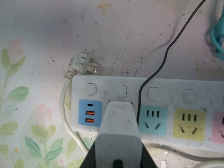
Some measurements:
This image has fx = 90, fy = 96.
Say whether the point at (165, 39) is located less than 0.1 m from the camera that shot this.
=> no
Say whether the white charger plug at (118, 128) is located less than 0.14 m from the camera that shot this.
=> yes
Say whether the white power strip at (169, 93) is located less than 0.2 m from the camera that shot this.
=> yes
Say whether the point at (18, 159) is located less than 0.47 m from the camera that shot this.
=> yes
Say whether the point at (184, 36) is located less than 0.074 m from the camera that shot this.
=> no
